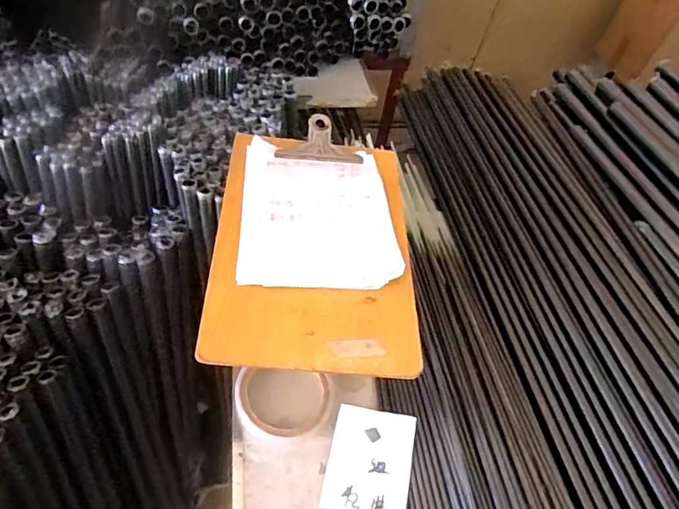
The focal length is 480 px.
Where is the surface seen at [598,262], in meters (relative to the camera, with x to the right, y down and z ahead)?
(0.328, 0.010, 0.626)

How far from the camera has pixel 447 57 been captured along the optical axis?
2.041 m

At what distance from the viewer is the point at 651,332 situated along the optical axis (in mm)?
568

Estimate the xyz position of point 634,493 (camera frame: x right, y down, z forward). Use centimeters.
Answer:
(27.4, 22.3, 46.2)

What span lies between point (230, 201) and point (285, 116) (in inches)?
11.63

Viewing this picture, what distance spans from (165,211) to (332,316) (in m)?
0.379

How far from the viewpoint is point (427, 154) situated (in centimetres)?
74.2

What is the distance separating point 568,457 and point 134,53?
2.483ft

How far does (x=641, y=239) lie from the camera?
665 millimetres

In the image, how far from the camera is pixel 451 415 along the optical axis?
47.9 centimetres

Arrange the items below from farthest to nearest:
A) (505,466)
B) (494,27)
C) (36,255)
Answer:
(494,27), (36,255), (505,466)

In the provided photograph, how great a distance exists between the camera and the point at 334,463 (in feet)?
1.489

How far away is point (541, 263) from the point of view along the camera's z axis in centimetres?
61.7

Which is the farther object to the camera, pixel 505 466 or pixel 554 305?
pixel 554 305

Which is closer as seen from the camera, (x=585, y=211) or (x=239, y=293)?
(x=239, y=293)

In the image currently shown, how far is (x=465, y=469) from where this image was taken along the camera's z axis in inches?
17.74

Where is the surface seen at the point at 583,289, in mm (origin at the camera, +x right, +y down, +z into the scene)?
(290, 42, 588)

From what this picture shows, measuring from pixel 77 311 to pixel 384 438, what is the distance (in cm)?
42.2

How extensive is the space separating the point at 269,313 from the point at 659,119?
27.48 inches

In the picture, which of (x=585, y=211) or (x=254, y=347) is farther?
(x=585, y=211)

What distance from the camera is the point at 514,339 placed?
21.90 inches

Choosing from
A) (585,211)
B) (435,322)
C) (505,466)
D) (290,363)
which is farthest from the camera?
(585,211)

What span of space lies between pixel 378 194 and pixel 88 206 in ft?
1.385
